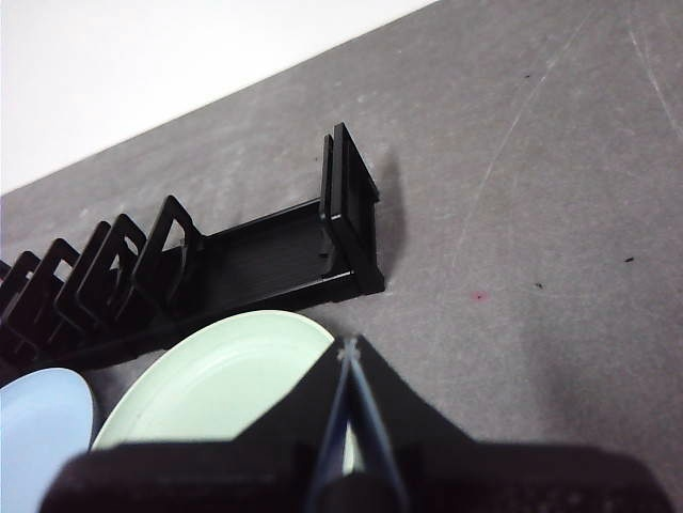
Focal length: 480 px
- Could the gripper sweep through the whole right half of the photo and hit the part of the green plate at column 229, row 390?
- No.
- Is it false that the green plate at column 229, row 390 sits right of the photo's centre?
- Yes.
